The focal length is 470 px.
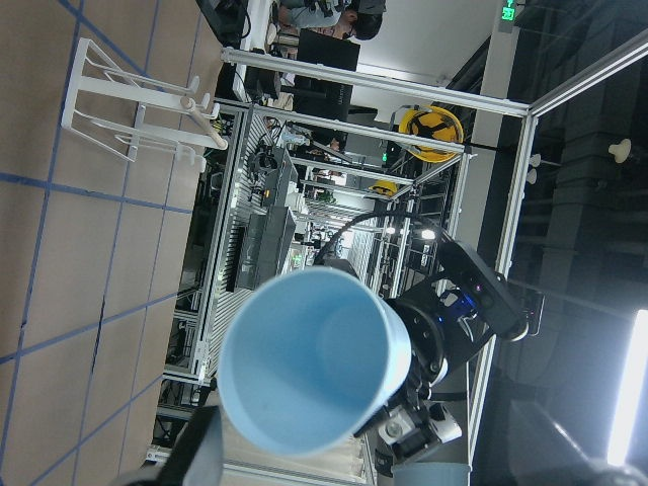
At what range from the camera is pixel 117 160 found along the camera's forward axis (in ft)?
2.799

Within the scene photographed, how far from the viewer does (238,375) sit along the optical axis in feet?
0.703

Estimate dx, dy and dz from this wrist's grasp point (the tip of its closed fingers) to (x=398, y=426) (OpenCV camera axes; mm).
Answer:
(31, 53, 125)

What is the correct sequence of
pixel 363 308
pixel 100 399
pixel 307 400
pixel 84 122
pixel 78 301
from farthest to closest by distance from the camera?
pixel 100 399 → pixel 78 301 → pixel 84 122 → pixel 363 308 → pixel 307 400

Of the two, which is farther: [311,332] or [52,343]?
[52,343]

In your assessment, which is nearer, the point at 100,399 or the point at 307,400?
the point at 307,400

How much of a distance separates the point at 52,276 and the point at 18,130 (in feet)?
0.773

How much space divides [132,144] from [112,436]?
2.212 feet

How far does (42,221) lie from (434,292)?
56.3 cm

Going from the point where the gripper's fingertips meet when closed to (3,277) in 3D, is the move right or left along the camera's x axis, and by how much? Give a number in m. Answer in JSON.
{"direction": "left", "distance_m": 0.427}

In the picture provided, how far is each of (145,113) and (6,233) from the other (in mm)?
409

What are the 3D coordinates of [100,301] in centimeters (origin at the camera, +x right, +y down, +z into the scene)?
(-42.9, 10.7, 89.1)

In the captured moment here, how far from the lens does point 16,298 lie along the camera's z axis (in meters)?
0.634

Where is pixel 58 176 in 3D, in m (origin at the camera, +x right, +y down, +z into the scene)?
(-0.388, -0.099, 0.677)

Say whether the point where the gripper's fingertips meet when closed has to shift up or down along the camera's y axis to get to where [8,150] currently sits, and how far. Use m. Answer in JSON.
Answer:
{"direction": "up", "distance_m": 0.172}

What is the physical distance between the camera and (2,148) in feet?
1.819

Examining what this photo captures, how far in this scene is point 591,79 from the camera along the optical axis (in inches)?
40.76

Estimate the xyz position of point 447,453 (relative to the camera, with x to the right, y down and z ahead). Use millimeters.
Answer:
(86, 148, 334)

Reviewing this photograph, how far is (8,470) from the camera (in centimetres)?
68.8

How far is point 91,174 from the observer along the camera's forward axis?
30.27 inches

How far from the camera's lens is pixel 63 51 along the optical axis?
0.632 m

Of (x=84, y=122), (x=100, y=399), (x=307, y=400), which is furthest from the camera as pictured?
(x=100, y=399)

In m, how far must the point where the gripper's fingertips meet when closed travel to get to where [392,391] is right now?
0.100

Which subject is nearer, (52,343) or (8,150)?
(8,150)

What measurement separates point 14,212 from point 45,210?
0.209 ft

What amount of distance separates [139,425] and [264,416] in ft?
4.006

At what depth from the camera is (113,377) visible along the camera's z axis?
1.023 m
